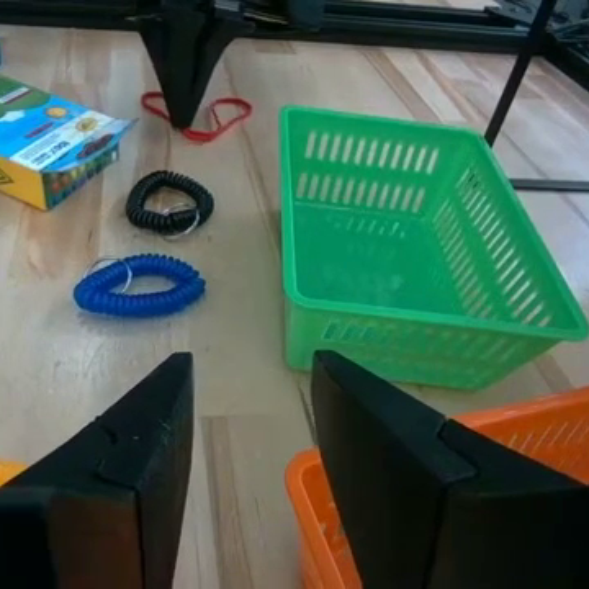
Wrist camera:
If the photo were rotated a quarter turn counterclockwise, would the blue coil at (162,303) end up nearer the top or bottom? Bottom.
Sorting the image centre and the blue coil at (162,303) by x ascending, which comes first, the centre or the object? The object.
